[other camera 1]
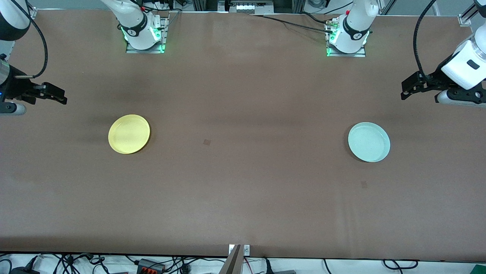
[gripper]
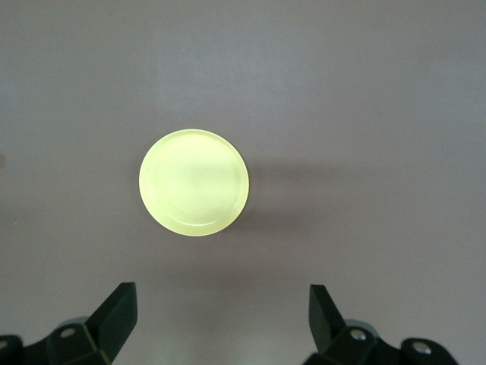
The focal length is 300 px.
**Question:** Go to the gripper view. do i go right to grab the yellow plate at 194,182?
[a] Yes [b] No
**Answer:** b

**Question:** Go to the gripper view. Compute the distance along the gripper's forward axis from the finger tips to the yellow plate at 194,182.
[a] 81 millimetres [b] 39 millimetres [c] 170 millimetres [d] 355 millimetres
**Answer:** d

